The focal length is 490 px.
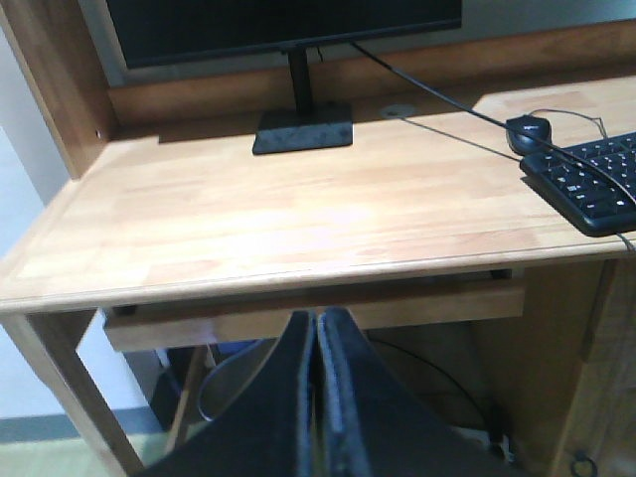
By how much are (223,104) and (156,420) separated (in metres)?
0.799

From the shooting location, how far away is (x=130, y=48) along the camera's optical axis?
78.1cm

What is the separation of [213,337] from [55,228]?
0.958 ft

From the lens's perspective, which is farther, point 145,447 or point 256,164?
point 145,447

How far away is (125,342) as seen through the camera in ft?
2.093

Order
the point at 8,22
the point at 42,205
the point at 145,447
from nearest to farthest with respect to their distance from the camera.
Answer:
the point at 8,22 → the point at 42,205 → the point at 145,447

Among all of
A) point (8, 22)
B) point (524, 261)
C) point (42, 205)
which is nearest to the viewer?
point (524, 261)

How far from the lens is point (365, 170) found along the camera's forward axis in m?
0.744

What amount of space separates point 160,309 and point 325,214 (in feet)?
0.803

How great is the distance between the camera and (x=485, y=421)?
3.830 feet

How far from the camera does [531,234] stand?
22.51 inches

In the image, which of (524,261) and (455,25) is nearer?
(524,261)

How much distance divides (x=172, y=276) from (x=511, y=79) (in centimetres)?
72.9

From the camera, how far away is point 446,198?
0.655 m

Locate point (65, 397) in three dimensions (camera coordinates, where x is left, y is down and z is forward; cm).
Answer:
(37.0, 25.5, 72.6)

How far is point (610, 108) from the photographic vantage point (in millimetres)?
805

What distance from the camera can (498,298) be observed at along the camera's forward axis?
1.968 feet

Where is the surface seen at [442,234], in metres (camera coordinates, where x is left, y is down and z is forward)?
(-0.149, 0.014, 0.593)

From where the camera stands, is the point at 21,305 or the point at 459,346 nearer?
the point at 21,305

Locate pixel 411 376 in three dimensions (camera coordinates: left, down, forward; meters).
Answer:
(-0.247, 0.408, 1.312)

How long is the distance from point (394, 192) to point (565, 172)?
0.697 feet

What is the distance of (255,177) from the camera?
76.8 centimetres

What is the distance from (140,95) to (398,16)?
529 millimetres
